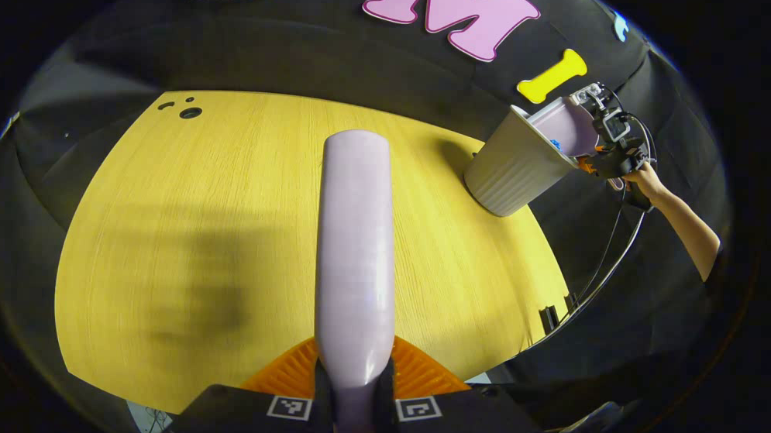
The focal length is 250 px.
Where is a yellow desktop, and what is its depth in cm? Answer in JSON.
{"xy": [181, 251], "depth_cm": 26.5}
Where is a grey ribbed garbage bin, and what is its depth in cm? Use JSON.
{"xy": [514, 166], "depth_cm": 42.6}
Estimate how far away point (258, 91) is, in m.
0.504
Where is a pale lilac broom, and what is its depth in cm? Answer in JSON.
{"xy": [354, 251], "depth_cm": 11.2}
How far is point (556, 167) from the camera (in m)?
0.360
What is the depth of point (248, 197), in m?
0.342
